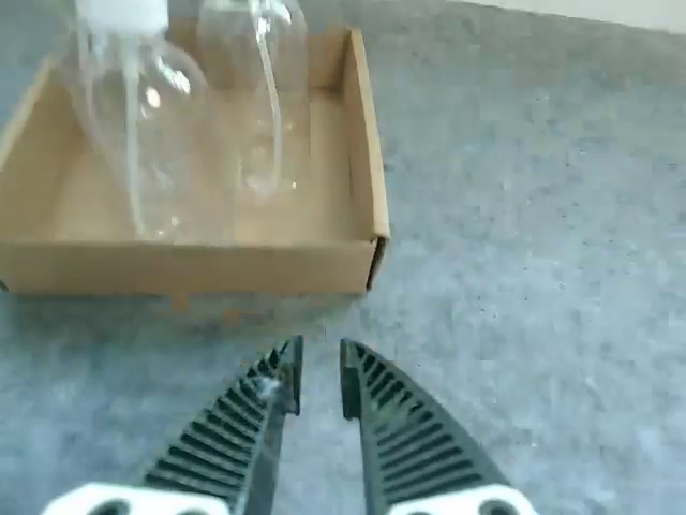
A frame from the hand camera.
From the viewpoint of this photo, the spot at (443, 431) is 3.6 inches away.
From the viewpoint of this photo, the spot at (630, 229) is 10.0 inches away.
From the viewpoint of this photo, the spot at (520, 197) is 10.2 inches away.
From the viewpoint of this photo, the spot at (636, 357) is 8.2 inches away.
From the viewpoint of this photo, the spot at (638, 99) is 12.9 inches away.
From the viewpoint of this photo, the spot at (181, 299) is 8.0 inches away.
The spot at (535, 498) lies at roughly 6.7 inches from the camera.
The estimated distance from the spot at (443, 431) to the spot at (535, 498) is 4.1 inches.
